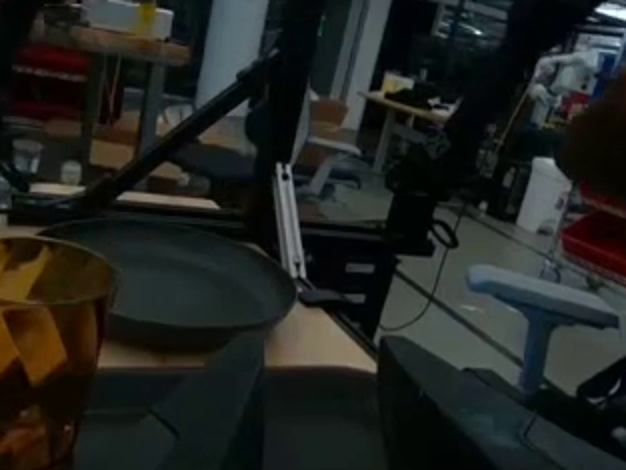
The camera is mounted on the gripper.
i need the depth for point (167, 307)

About 59.4 centimeters from the camera.

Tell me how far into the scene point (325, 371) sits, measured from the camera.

Approximately 50.2 centimeters.

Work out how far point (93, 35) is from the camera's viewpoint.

Somewhere near 212.3 centimeters.

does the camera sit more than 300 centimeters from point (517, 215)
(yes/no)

Yes

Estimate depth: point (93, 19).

Roughly 215.9 centimeters.

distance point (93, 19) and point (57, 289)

Looks like 204.0 centimeters.

